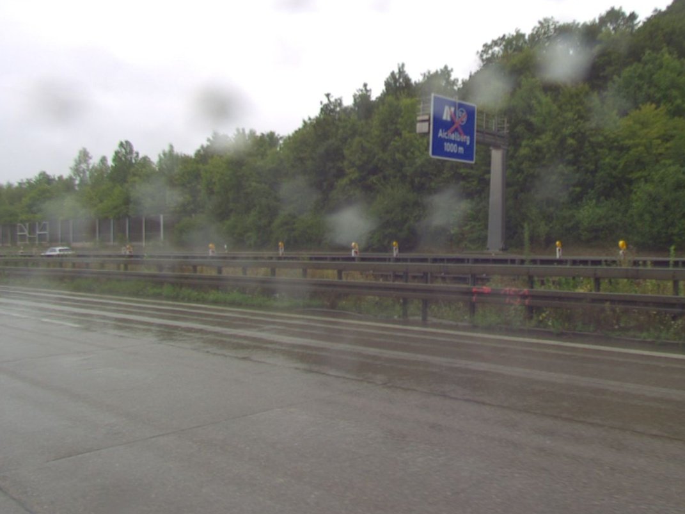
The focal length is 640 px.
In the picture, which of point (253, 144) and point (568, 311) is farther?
point (253, 144)

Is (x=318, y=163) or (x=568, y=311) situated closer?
(x=568, y=311)

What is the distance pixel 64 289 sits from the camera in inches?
1009

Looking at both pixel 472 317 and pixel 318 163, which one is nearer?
pixel 472 317

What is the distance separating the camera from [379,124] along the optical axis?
52393 mm

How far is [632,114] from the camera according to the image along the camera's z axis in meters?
36.5

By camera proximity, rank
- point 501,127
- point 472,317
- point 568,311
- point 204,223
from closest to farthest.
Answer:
point 568,311
point 472,317
point 501,127
point 204,223

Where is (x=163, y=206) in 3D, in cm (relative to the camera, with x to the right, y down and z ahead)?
(-1952, -546, 7264)

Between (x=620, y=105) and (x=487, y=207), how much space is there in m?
13.4

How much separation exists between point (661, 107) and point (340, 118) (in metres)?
30.8

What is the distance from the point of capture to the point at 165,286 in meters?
20.8

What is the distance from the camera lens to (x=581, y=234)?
36.7 metres

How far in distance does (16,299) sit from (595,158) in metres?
31.6

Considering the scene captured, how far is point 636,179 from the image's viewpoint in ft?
118

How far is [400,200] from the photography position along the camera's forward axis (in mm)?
46337

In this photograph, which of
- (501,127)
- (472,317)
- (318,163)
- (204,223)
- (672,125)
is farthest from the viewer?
(204,223)

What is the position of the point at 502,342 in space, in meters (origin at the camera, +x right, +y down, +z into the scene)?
(2.94, 1.53, 11.49)

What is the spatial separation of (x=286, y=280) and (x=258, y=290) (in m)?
2.28

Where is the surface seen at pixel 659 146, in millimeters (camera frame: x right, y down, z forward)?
(18740, -6319, 35886)

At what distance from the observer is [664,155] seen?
36.2 metres

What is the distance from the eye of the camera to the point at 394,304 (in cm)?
1568

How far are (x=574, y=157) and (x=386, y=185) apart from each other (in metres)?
16.4

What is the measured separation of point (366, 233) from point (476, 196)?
9348 mm
